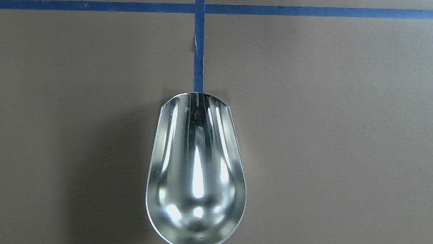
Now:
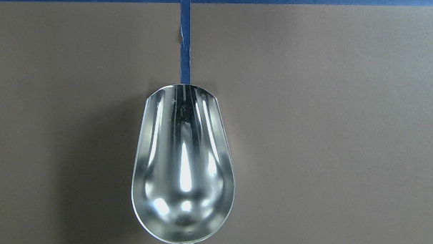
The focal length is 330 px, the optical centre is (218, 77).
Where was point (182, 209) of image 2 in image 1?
[194, 215]
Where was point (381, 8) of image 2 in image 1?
[390, 20]
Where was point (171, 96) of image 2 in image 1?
[184, 104]
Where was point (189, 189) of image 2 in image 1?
[201, 196]
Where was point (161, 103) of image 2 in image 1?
[175, 111]
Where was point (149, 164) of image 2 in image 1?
[163, 171]
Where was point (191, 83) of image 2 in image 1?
[204, 91]
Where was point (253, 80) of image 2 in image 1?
[264, 89]
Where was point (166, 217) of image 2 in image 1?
[178, 223]
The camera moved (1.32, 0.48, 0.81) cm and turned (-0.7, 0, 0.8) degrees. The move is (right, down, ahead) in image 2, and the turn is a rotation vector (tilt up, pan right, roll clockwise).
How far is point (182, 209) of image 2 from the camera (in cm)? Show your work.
Match in image 1: (194, 215)
Lens distortion: small
Without the rotation = (194, 215) rotated by (0.7, 0, -0.8) degrees = (196, 211)
Disparity in x = 196 - 182 = 14 px
Pixels from centre = 196 - 218 = -22 px
Depth = (focal length * move right - pixels from centre * move ahead) / disparity = (330 * 1.32 - (-22) * 0.81) / 14 = (435.6 - (-17.82)) / 14 = 453.42 / 14 = 32.4 cm
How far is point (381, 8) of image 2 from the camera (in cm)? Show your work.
Match in image 1: (390, 20)
Lens distortion: small
Without the rotation = (390, 20) rotated by (0.7, 0, -0.8) degrees = (390, 13)
Disparity in x = 390 - 381 = 9 px, too small to triangulate
Depth ~ 35.2 cm
